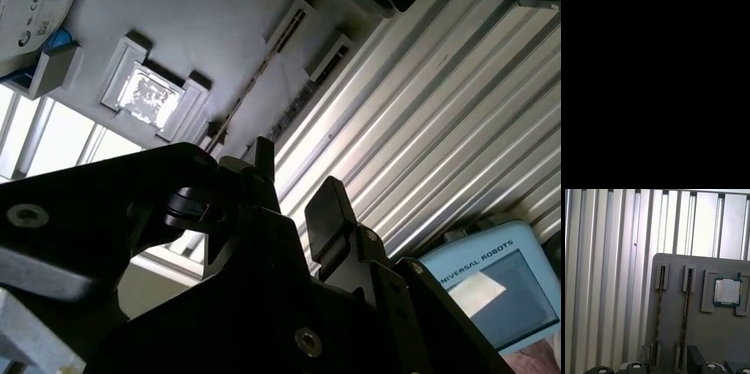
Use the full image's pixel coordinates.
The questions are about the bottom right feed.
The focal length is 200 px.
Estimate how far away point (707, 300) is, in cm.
27.0
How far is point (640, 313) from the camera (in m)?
0.291
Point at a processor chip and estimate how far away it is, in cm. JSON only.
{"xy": [727, 292], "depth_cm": 26.5}
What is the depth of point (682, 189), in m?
0.280
